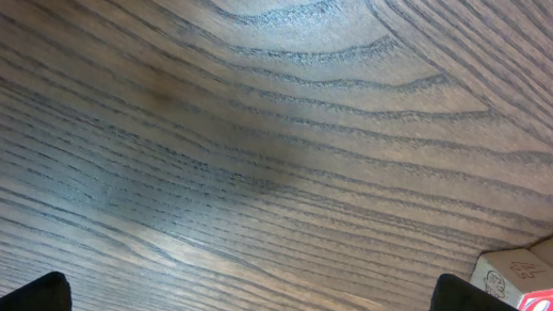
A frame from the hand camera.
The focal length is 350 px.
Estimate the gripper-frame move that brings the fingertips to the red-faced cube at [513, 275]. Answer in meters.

right by 0.144; down by 0.059; forward by 0.069

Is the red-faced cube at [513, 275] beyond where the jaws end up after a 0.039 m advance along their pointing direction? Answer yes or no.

Yes

